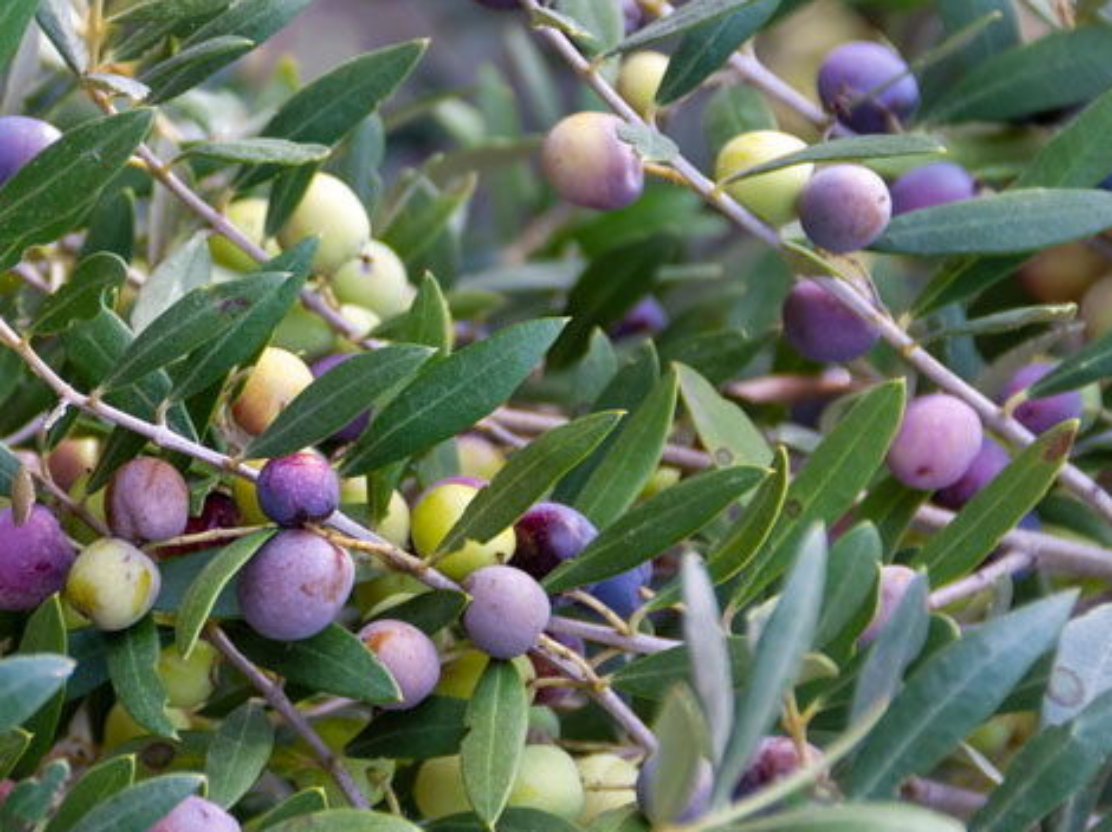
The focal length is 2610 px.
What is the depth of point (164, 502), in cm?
39.2
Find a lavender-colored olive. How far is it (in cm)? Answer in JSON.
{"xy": [294, 585], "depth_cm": 38.2}
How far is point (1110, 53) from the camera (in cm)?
47.2
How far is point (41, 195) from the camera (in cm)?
39.2
